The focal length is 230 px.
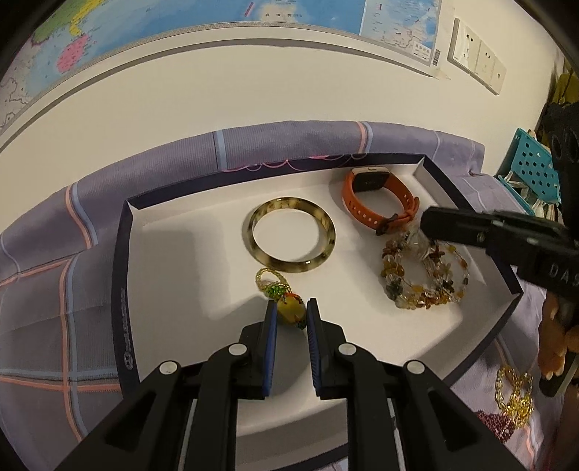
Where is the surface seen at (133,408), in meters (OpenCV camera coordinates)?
(-0.048, 0.051, 0.040)

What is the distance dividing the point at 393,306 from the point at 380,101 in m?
0.251

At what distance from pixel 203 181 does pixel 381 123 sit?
239mm

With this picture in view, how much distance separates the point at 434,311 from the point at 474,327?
1.95 inches

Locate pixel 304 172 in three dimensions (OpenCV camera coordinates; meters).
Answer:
(0.013, -0.052, 0.181)

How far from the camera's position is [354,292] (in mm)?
140

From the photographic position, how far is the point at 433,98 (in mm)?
251

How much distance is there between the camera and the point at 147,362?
94 millimetres

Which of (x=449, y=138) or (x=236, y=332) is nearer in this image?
(x=236, y=332)

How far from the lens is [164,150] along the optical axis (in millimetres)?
182

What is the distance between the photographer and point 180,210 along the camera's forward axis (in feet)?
0.524

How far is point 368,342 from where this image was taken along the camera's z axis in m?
0.121

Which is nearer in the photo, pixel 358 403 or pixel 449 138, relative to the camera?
pixel 358 403

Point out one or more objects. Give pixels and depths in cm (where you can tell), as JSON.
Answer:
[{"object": "bead bracelet", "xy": [425, 277]}, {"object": "yellow charm", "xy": [289, 310], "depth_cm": 12.2}, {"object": "tray", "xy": [122, 292], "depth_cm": 10.3}]

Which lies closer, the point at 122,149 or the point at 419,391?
the point at 419,391

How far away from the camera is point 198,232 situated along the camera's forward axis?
0.155 meters

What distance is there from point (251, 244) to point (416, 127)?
1.033ft

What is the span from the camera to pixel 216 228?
159mm
